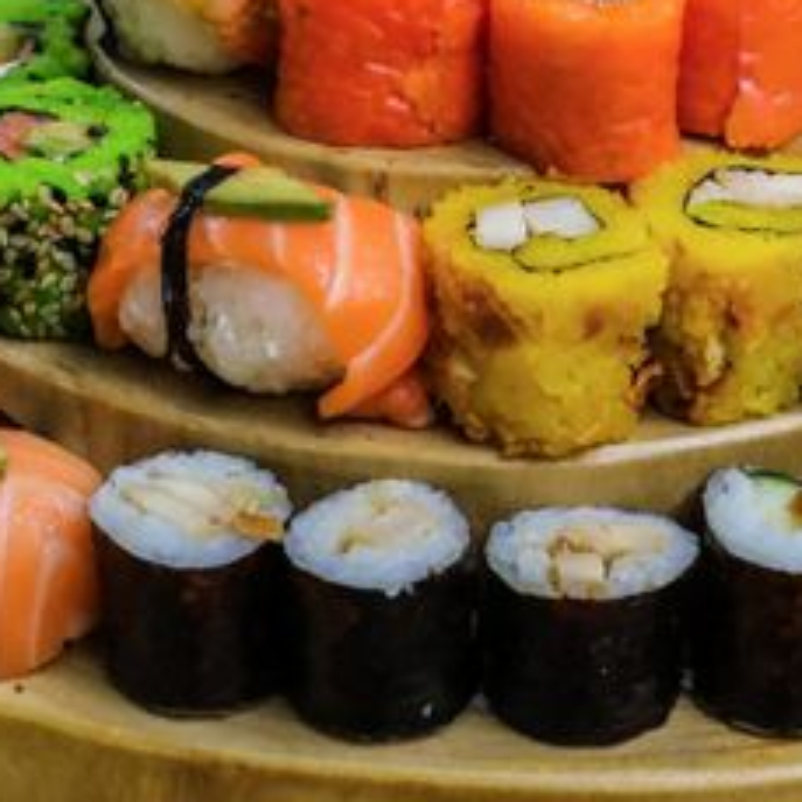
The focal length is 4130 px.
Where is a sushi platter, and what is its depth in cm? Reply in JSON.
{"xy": [485, 408], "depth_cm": 67.7}
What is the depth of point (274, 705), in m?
0.67
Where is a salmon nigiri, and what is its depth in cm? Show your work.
Pixel: (271, 288)
Edges: (106, 236), (425, 334)
Span in pixels = sqrt((425 - 106)^2 + (334 - 236)^2) = 334 px
Real span ≈ 5.5 cm
Depth = focal length * real span / span in pixels = 4130 * 5.5 / 334 = 68.0 cm
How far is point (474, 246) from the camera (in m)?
0.68
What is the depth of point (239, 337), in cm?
68.1
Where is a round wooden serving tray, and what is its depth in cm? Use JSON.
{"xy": [443, 453], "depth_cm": 67.8}
